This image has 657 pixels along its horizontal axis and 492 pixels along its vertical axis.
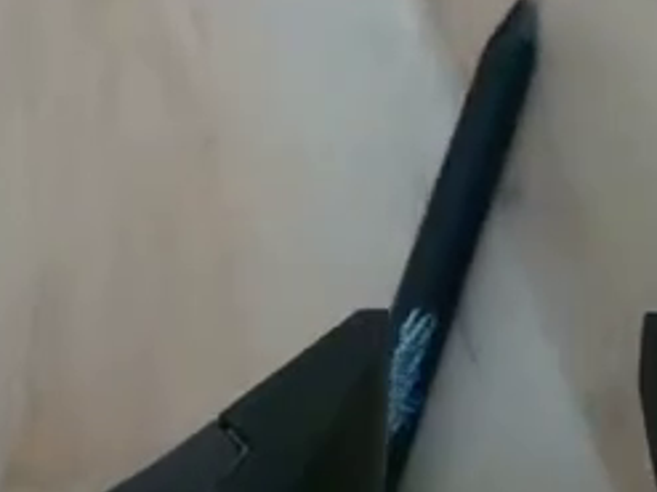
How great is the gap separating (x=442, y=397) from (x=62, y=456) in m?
0.06

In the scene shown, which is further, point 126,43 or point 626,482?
point 126,43

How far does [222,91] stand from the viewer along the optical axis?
0.16 m

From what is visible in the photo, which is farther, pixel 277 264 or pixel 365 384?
pixel 277 264

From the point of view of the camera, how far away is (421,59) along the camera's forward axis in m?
0.16

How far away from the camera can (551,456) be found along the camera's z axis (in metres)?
0.13

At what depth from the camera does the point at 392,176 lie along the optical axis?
0.499ft

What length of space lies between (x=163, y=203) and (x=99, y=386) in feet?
0.11

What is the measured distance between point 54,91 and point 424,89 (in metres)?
0.07

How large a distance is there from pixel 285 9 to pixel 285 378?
0.10m

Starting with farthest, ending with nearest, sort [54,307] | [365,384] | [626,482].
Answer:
[54,307], [626,482], [365,384]

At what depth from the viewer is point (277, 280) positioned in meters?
0.15

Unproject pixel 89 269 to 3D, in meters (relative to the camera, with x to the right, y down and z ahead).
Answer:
(-0.040, 0.004, 0.153)

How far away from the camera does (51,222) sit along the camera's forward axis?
0.516 feet

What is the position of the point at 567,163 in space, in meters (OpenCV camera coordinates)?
(0.043, -0.015, 0.149)

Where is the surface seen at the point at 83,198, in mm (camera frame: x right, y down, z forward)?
(-42, -9, 158)

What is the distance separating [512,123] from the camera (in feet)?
0.48

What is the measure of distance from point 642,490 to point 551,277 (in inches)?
1.43

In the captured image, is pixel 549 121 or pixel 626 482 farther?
pixel 549 121

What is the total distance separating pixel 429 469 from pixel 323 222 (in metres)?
0.04

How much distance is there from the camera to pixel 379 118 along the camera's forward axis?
157 mm

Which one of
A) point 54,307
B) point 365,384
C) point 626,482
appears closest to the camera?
point 365,384

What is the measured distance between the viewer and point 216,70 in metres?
0.16
